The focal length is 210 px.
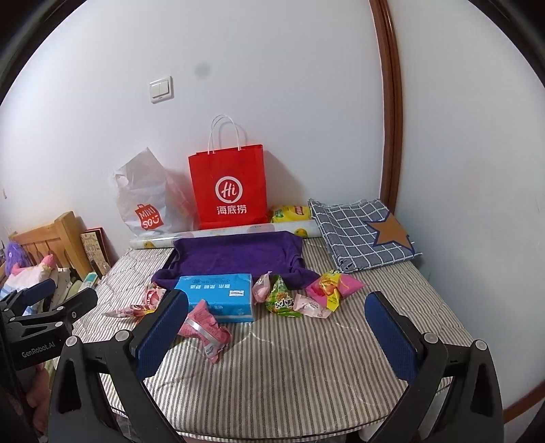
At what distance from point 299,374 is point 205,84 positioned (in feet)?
2.597

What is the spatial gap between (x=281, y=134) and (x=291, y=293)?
0.498 metres

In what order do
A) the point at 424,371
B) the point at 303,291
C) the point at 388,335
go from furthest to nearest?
the point at 303,291 > the point at 388,335 > the point at 424,371

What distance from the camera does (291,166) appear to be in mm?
697

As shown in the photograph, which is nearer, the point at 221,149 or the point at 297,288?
the point at 297,288

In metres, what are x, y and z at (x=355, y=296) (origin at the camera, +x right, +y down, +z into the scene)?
(0.165, 0.136, 0.402)

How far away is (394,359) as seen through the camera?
0.069 metres

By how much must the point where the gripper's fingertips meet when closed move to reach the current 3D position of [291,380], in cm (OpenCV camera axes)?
(2.1, 18.3, 12.5)

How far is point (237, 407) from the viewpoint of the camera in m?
0.212

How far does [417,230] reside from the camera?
0.588m

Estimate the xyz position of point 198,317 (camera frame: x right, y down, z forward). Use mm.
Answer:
(-125, 137, 302)

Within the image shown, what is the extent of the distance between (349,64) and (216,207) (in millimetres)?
676

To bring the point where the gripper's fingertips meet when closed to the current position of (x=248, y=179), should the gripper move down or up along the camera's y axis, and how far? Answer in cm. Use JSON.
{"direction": "up", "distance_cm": 18.8}

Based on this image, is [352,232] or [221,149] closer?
[352,232]

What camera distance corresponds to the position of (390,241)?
530 millimetres

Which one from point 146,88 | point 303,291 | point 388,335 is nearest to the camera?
point 388,335

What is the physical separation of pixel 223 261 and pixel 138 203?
34.4 cm

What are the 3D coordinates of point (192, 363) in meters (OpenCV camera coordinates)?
(-0.137, 0.216, 0.275)

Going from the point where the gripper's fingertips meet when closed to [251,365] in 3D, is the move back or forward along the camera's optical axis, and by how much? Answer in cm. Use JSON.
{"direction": "forward", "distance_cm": 15.0}

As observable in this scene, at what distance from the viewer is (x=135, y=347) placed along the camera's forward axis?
0.058m

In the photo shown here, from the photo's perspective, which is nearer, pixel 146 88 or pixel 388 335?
pixel 388 335

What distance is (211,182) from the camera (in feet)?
1.965

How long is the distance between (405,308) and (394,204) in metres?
0.492

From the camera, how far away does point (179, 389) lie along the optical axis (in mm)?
227

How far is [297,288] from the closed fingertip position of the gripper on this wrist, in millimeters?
323

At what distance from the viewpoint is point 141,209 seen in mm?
574

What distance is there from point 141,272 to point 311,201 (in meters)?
0.556
